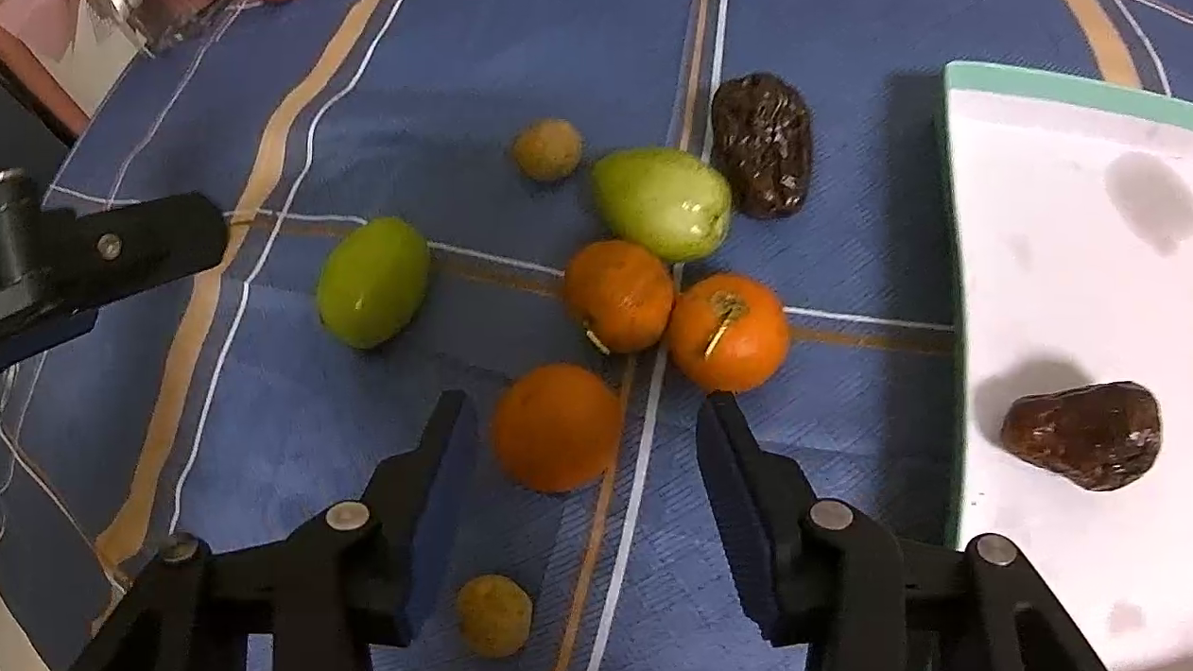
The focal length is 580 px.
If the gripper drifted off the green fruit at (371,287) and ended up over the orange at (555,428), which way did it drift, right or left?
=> right
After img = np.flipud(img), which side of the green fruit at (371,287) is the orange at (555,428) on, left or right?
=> right
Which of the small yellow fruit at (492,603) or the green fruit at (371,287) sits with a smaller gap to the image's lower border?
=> the small yellow fruit
